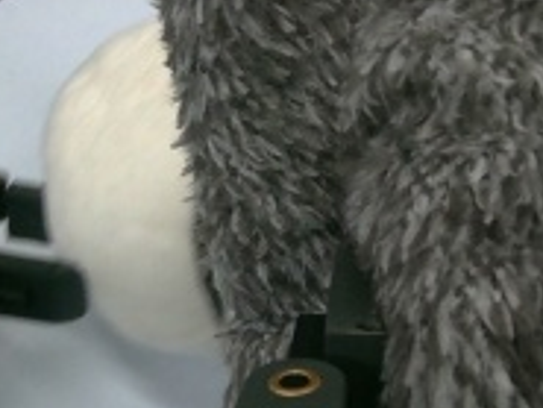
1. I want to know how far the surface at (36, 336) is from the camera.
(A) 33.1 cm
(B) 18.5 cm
A
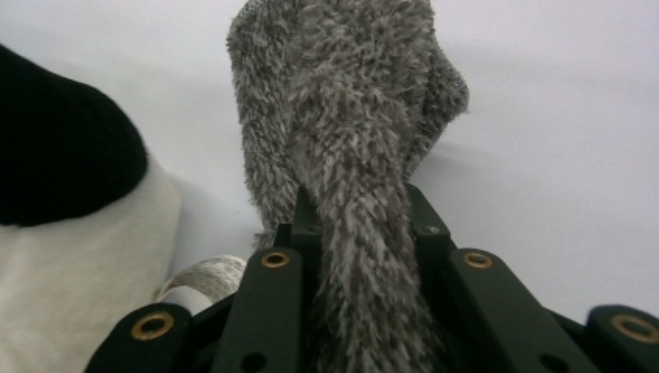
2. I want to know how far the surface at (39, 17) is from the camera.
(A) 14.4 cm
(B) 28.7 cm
B
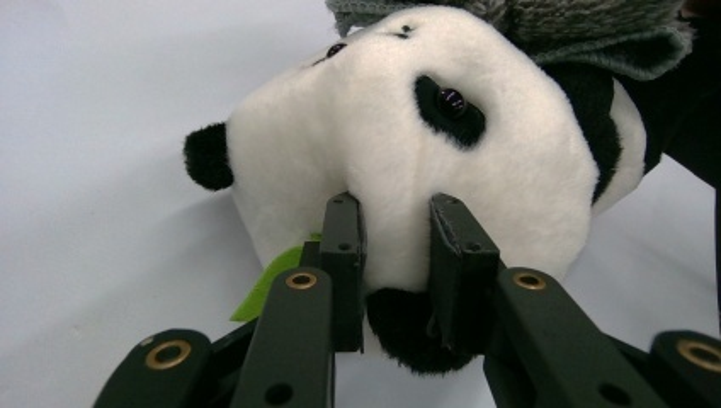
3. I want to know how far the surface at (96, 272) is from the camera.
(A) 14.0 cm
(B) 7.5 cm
A
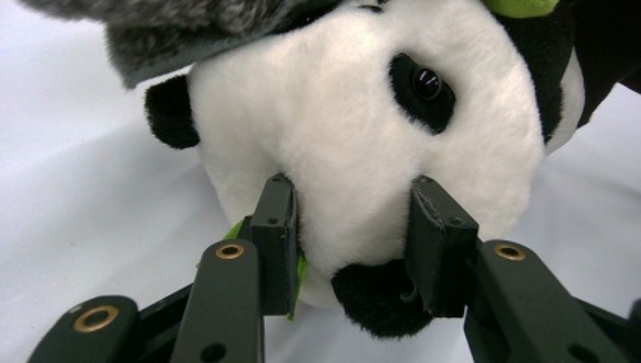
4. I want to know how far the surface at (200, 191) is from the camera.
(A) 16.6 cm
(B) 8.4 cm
A
